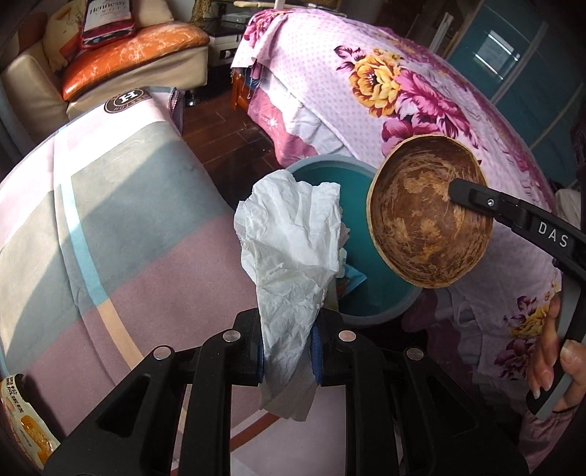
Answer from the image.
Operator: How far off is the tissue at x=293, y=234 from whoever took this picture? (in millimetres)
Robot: I'd estimate 108 millimetres.
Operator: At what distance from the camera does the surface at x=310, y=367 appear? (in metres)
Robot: Close to 0.086 metres.
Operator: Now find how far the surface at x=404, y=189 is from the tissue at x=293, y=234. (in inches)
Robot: ~4.0 inches
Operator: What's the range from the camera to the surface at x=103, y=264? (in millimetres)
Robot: 137 millimetres.
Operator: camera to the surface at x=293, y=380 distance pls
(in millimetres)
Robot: It's 84 millimetres away.
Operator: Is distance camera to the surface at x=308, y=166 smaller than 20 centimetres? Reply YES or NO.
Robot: NO
